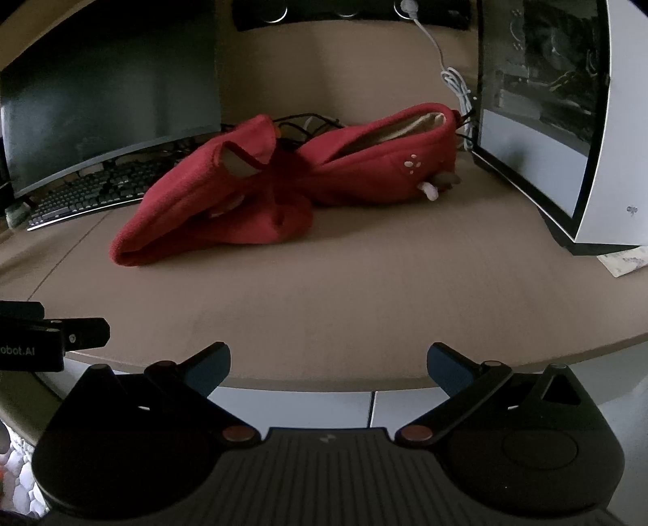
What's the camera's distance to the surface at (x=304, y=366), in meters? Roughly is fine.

0.21m.

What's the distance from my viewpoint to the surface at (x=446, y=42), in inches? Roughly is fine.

17in.

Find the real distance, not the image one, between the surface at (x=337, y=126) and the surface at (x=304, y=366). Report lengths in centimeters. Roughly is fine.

49cm.

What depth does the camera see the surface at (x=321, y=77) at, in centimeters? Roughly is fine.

50cm.

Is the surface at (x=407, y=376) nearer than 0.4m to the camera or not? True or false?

True.

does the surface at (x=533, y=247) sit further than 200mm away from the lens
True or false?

True.

